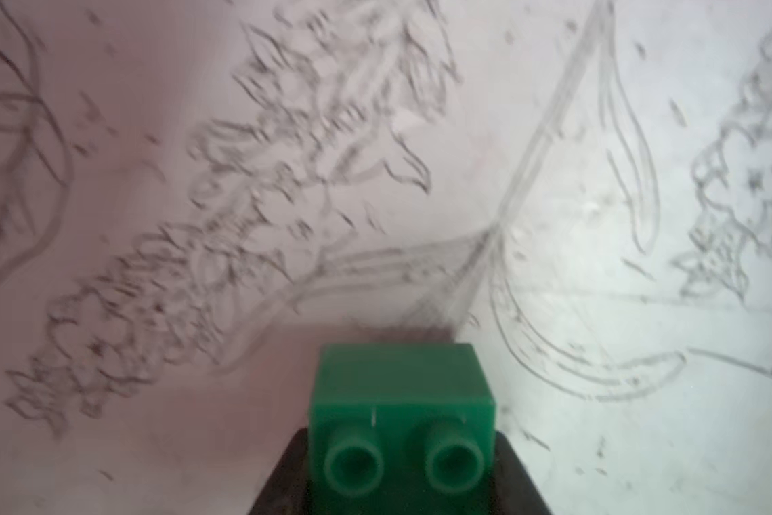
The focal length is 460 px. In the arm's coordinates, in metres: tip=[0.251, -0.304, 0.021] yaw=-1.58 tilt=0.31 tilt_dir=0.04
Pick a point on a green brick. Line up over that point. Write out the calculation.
Green brick: at (402, 406)
Spot straight below the gripper: (403, 457)
Error right in the picture ≈ 0.000 m
Error up in the picture ≈ 0.022 m
Picture right, in the arm's axes = (cos(yaw), sin(yaw)) = (cos(-1.58), sin(-1.58)) = (-0.009, -1.000)
Picture up, in the arm's axes = (-sin(yaw), cos(yaw)) = (1.000, -0.009)
Move = error right × picture right + error up × picture up = 0.000 × (-0.009, -1.000) + 0.022 × (1.000, -0.009) = (0.022, 0.000) m
New position = tip + move = (0.251, -0.304) + (0.022, 0.000) = (0.273, -0.304) m
Length of the move = √(0.022² + 0.000²) = 0.022 m
Already lined up (within 0.02 m)? 0.022 ≥ 0.02, so no
